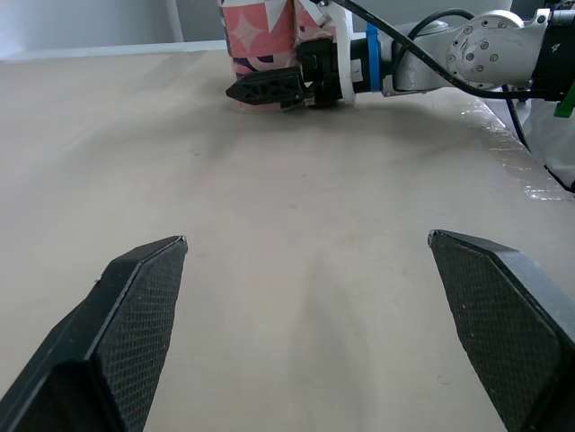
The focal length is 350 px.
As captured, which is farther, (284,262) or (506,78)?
(506,78)

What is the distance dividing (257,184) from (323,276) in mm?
98

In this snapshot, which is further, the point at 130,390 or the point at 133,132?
the point at 133,132

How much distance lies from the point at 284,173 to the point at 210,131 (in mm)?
109

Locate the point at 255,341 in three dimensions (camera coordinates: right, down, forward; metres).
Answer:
(-0.013, 0.052, 0.144)

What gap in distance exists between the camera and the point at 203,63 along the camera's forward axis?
53.8cm

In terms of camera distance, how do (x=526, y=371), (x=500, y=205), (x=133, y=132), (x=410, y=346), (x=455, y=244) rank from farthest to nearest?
(x=133, y=132)
(x=500, y=205)
(x=410, y=346)
(x=455, y=244)
(x=526, y=371)

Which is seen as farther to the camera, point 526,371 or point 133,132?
point 133,132

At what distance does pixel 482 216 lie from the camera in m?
0.200

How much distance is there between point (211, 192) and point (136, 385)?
0.592ft

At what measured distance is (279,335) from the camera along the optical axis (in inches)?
5.74

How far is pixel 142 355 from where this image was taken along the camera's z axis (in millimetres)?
70

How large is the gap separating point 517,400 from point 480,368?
0.012 m

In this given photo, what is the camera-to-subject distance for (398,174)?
0.243 metres

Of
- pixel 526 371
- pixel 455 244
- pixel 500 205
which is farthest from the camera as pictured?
pixel 500 205

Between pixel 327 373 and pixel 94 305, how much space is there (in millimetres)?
94

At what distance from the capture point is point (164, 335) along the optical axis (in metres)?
0.084

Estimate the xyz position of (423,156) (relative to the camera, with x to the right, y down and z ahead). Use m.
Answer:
(0.100, -0.044, 0.261)

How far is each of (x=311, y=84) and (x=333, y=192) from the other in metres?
0.146

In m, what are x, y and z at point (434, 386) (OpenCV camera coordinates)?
(0.051, 0.060, 0.123)

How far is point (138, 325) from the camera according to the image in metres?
0.070

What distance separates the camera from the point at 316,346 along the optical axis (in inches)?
5.54

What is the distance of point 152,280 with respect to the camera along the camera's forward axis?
7.8 centimetres
